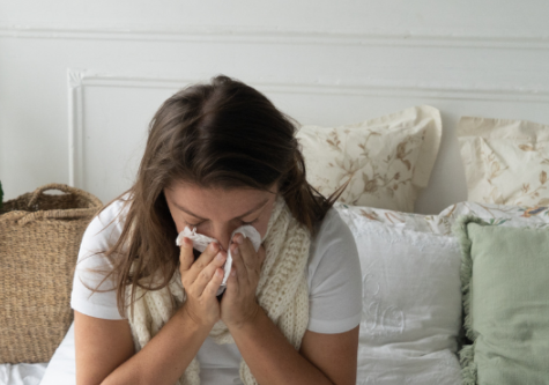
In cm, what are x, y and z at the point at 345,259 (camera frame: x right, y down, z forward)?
(11, 11, 120)

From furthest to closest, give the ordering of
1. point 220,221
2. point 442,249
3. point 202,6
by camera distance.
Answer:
1. point 202,6
2. point 442,249
3. point 220,221

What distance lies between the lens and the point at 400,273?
5.59ft

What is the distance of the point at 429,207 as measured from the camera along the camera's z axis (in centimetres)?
219

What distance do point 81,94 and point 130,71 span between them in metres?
0.18

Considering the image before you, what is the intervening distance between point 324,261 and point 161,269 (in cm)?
27

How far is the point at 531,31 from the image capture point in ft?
6.76

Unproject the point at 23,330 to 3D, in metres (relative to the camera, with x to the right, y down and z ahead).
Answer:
(-0.75, 0.41, 2.07)

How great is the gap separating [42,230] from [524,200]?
1279mm

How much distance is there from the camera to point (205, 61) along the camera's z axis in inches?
86.0

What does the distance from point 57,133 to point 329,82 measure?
0.89 metres

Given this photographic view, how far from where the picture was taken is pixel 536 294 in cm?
158

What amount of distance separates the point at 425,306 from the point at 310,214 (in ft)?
1.97

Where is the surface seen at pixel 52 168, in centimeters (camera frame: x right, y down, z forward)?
(-73, -8, 233)

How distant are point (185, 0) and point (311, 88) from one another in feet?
1.50

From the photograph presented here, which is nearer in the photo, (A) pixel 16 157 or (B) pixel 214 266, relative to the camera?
(B) pixel 214 266

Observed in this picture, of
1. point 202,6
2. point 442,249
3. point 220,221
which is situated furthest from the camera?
point 202,6

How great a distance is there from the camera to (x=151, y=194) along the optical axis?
1.07m

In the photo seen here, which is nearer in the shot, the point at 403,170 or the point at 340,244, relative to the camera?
the point at 340,244

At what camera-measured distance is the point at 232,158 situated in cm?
99

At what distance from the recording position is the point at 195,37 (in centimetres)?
217

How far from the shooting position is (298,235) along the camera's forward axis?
1.20m
